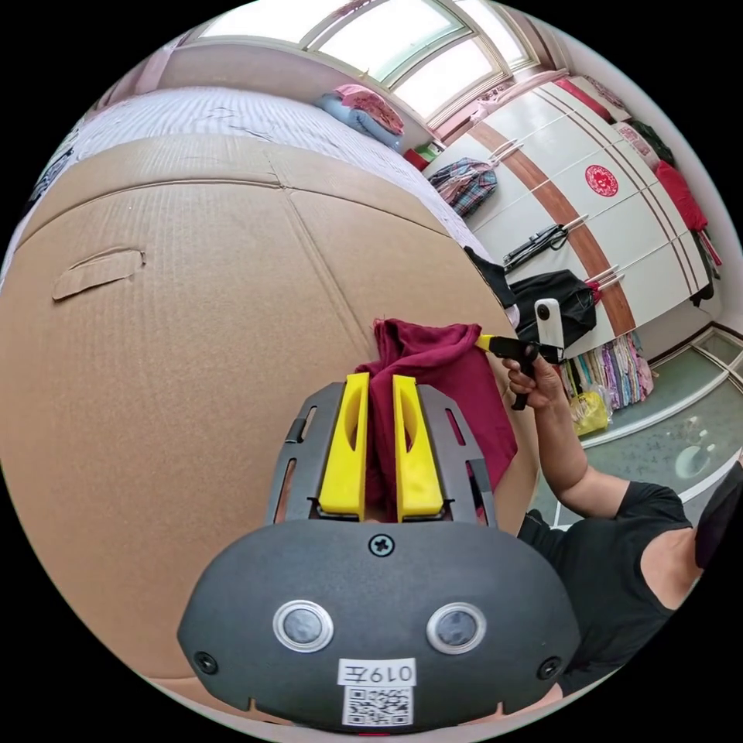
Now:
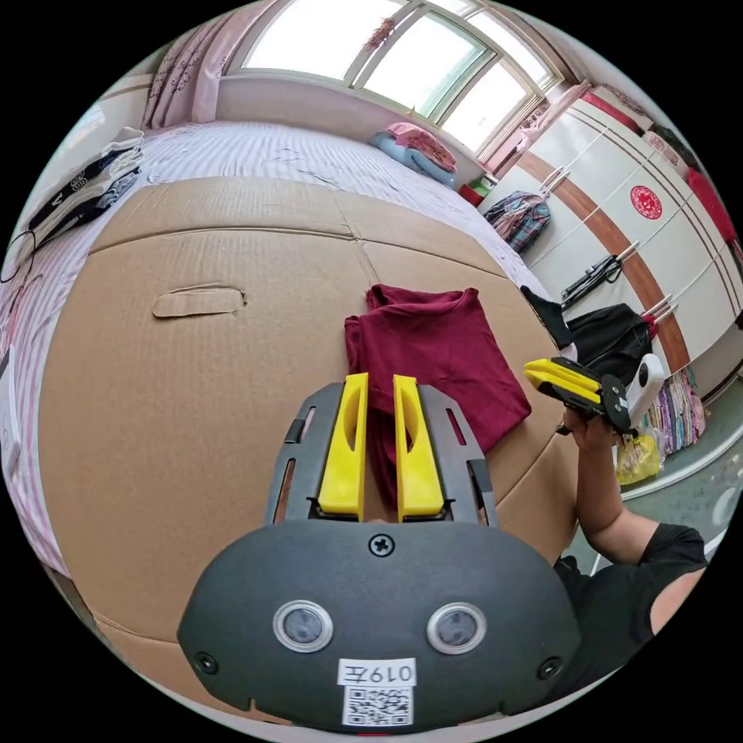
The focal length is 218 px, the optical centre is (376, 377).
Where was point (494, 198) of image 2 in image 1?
[440, 163]
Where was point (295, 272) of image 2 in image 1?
[205, 223]
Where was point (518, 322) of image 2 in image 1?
[461, 280]
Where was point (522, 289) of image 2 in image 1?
[466, 249]
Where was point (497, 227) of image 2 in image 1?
[441, 191]
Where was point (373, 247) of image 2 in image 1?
[302, 195]
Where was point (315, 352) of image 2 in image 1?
[223, 312]
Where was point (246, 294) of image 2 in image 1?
[146, 254]
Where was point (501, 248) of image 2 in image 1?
[444, 210]
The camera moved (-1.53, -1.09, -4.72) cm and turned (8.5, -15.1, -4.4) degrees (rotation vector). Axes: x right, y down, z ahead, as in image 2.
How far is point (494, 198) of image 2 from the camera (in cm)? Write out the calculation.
Same point in image 1: (440, 163)
Lens distortion: too large to triangulate
Depth by eye ≈ 193.8 cm
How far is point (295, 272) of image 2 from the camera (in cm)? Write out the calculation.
Same point in image 1: (205, 223)
Lens distortion: too large to triangulate
Depth by eye ≈ 29.7 cm
